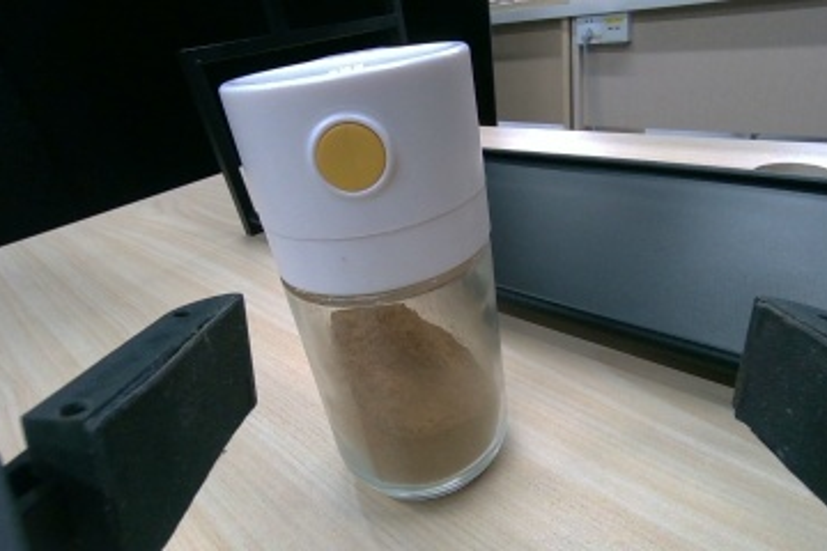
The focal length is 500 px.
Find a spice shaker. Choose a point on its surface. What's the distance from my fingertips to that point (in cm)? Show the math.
Where the fingertips would meet: pixel (483, 314), depth ≈ 11.2 cm
Spice shaker: pixel (354, 125), depth ≈ 9.6 cm
Forward = object depth - fingertip depth = 9.6 - 11.2 = -1.6 cm
Right of the fingertips ≈ -2.6 cm
Down from the fingertips ≈ -3.7 cm
Straight-line distance = √(forward² + right² + down²) = √((-1.6)² + (-2.6)² + (-3.7)²) = 4.8 cm
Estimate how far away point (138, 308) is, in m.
0.30
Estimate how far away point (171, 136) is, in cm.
120.6
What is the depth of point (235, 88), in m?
0.10
